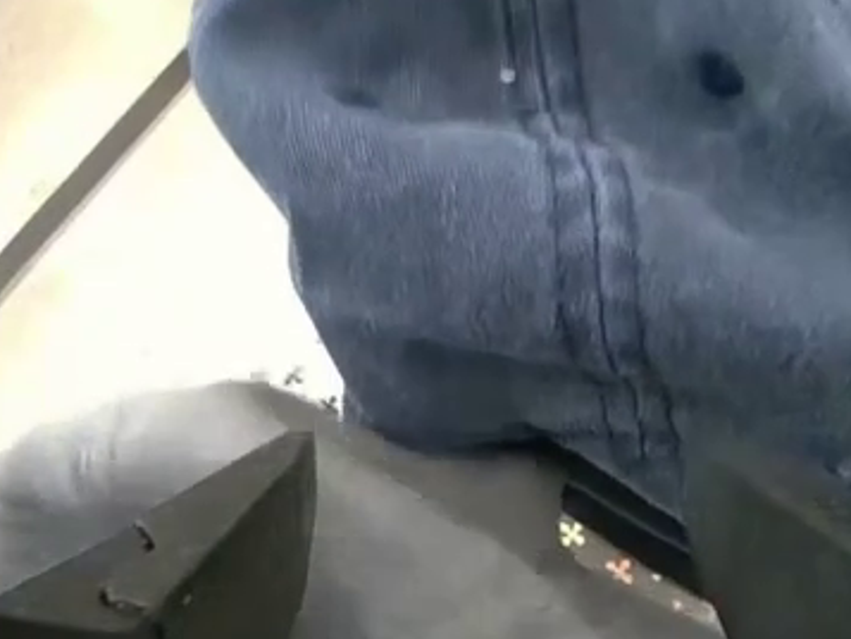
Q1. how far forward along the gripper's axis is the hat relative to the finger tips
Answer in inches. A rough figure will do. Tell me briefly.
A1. 2 inches ahead.

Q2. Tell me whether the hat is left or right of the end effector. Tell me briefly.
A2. Right!

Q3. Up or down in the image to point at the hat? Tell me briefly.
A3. Head up to aim at the hat.

